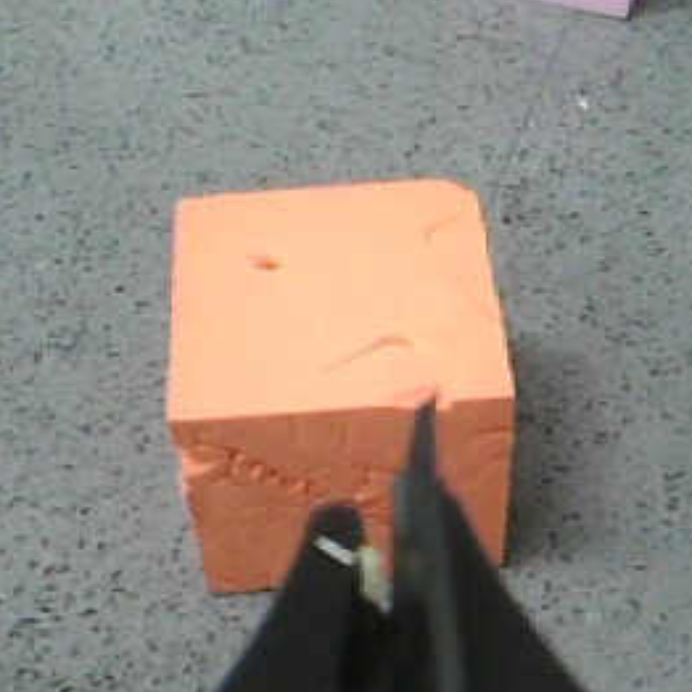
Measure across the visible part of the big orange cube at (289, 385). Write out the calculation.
True size: about 6.2 cm
Opposite edges: (168, 400), (509, 360)
Size in pixels = sqrt((509 - 168)^2 + (400 - 360)^2) = 343 px
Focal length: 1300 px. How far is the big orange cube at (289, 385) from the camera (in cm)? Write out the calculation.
Distance = focal length * true size / size in pixels = 1300 * 6.2 / 343 = 23.5 cm
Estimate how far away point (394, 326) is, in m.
0.24
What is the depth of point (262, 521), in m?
0.25
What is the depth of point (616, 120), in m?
0.38
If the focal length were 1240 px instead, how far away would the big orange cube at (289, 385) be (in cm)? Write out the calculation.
Distance = focal length * true size / size in pixels = 1240 * 6.2 / 343 = 22.4 cm
